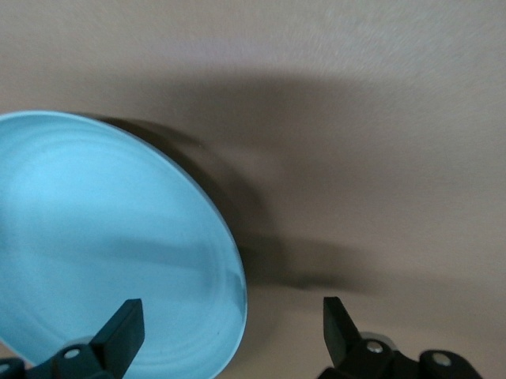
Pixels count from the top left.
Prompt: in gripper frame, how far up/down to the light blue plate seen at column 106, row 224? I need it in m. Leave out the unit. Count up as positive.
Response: 0.034

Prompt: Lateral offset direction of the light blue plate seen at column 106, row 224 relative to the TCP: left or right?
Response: left

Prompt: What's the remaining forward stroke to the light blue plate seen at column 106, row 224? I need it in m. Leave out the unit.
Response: 0.037

